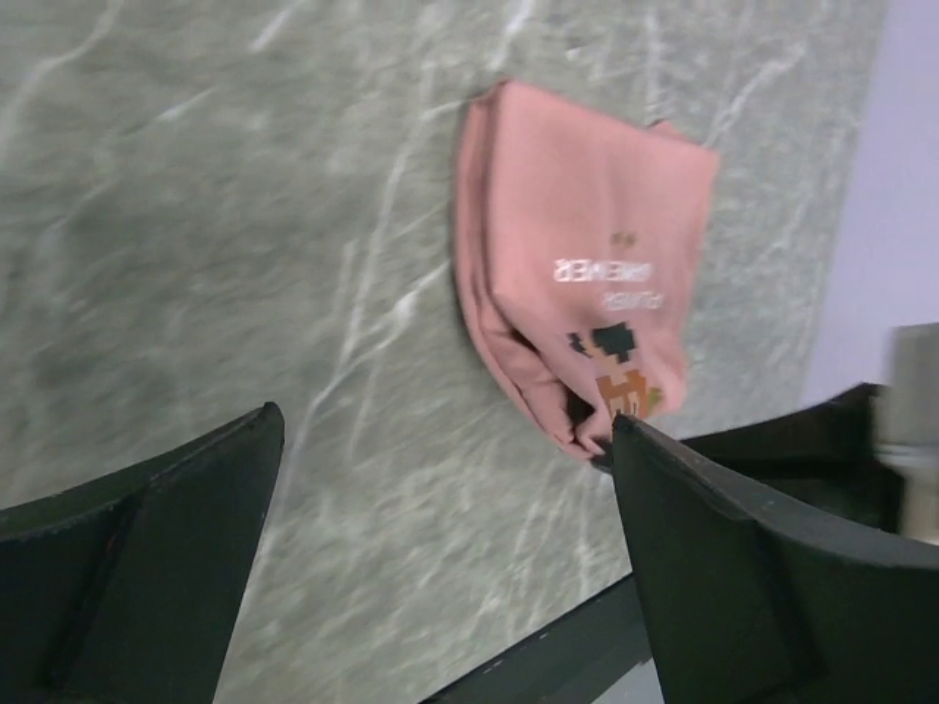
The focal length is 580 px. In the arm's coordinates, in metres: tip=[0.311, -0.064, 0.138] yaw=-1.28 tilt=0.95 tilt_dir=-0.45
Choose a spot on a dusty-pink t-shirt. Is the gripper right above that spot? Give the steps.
Dusty-pink t-shirt: at (587, 279)
Spot straight below the gripper: (243, 343)
Offset right in the picture ≈ 0.208 m
Offset up in the picture ≈ 0.014 m
Picture right, in the arm's axes = (cos(yaw), sin(yaw)) = (cos(-1.28), sin(-1.28)) = (0.287, -0.958)
Picture up, in the arm's axes = (-sin(yaw), cos(yaw)) = (0.958, 0.287)
Move = offset right × picture right + offset up × picture up = 0.208 × (0.287, -0.958) + 0.014 × (0.958, 0.287) = (0.073, -0.195) m
Target = tip + move = (0.311, -0.064) + (0.073, -0.195) = (0.384, -0.259) m
Length of the move = √(0.073² + (-0.195)²) = 0.208 m
Lined up (within 0.02 m)? 0.208 ≥ 0.02, so no
